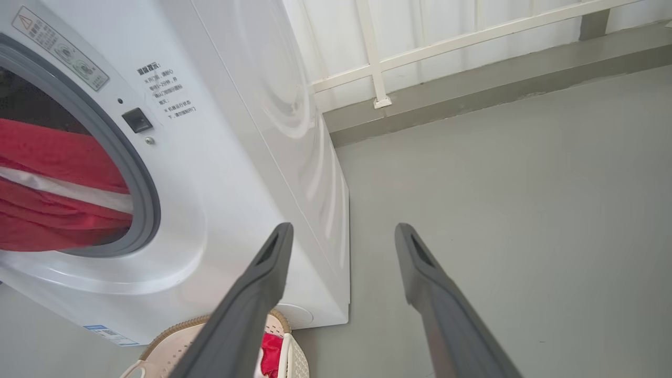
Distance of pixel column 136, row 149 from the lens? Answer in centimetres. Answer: about 28.2 centimetres
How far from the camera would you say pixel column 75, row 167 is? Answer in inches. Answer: about 12.1 inches
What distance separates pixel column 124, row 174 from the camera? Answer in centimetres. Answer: about 29.8 centimetres
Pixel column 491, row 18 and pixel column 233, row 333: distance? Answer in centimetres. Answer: about 122.3 centimetres
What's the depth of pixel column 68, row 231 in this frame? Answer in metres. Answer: about 0.344 metres
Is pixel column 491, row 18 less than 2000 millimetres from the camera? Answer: yep
